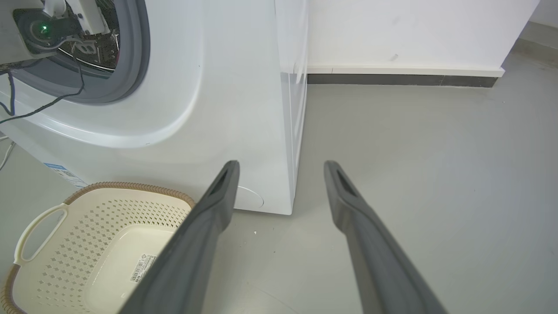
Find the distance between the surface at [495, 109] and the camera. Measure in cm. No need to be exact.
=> 68 cm
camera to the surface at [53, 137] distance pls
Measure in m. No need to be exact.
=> 0.39 m
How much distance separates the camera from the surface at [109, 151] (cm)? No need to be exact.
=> 39 cm
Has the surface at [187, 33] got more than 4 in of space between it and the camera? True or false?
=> True
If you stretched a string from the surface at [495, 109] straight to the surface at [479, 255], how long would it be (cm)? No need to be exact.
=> 55 cm
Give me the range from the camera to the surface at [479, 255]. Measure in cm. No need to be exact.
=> 41 cm
